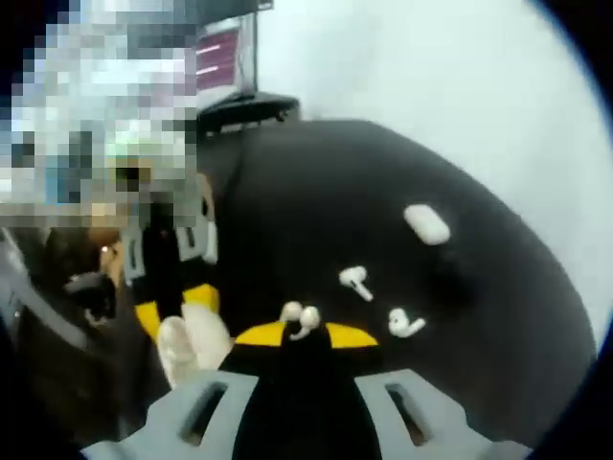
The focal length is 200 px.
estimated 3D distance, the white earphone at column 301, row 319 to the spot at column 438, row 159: 500 millimetres.
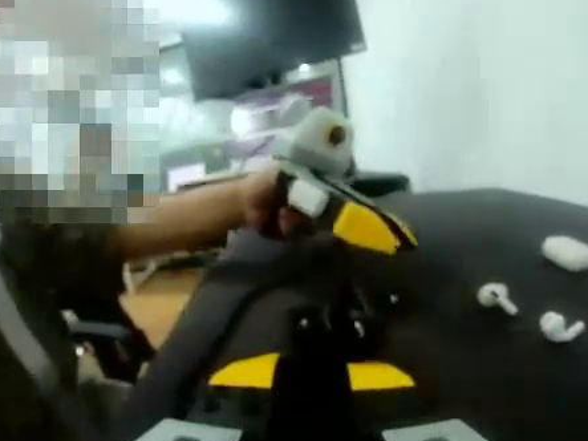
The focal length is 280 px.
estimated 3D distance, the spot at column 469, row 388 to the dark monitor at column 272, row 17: 888 millimetres.
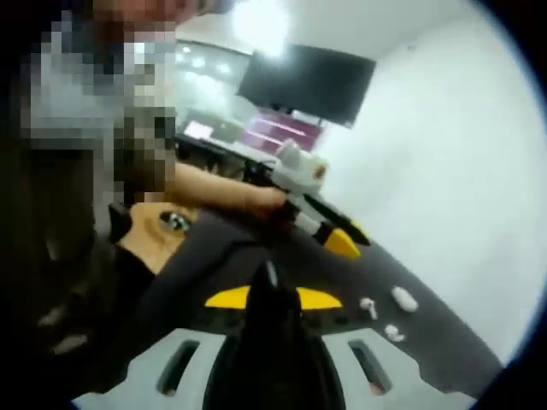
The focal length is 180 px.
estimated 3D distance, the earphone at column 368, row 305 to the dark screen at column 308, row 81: 837 millimetres.
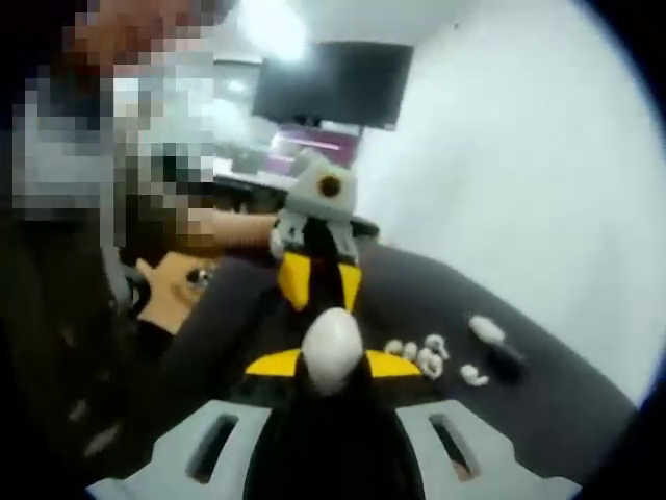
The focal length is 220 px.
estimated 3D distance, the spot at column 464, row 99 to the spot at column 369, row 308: 1094 millimetres.
